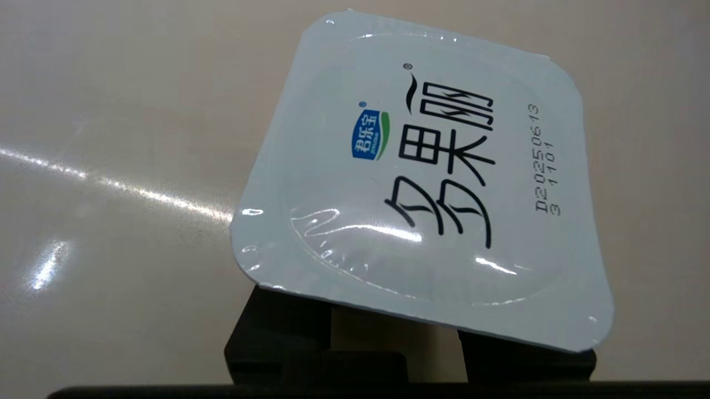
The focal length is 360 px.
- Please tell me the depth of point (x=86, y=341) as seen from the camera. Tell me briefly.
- Point (x=86, y=341) lies at roughly 178 mm from the camera.
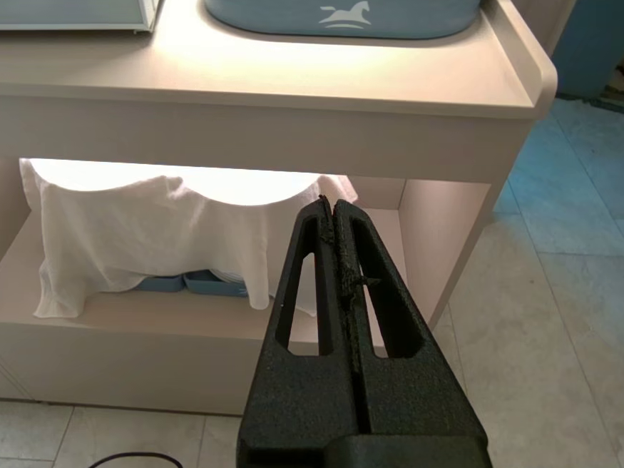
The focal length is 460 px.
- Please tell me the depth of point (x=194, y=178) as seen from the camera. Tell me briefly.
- Point (x=194, y=178) lies at roughly 713 mm from the camera.
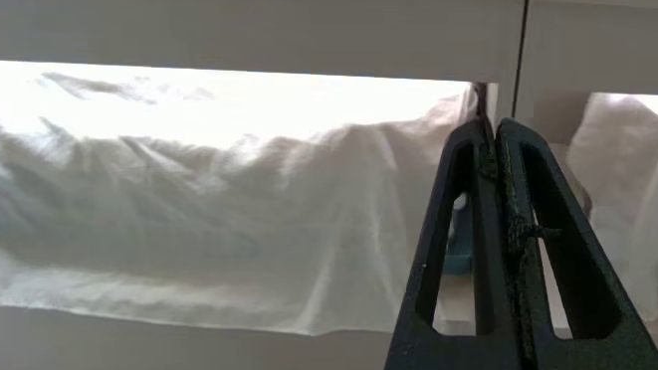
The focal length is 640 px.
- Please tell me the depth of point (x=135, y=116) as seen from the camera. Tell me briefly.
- Point (x=135, y=116) lies at roughly 889 mm from the camera.
